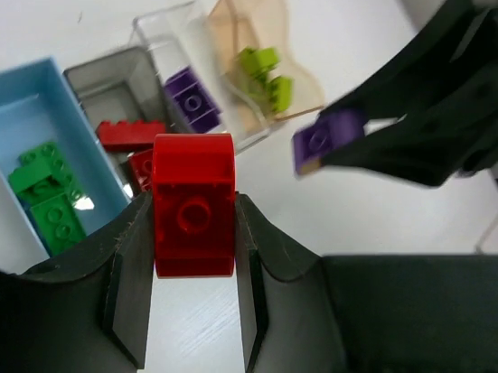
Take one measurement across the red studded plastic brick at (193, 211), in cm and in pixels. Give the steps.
Actual size: about 5.8 cm
Edge pixels: (191, 135), (195, 276)
Size in pixels = sqrt((195 - 191)^2 + (276 - 135)^2) = 141 px
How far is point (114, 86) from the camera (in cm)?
37.5
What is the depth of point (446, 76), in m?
0.225
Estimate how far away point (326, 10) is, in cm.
54.8
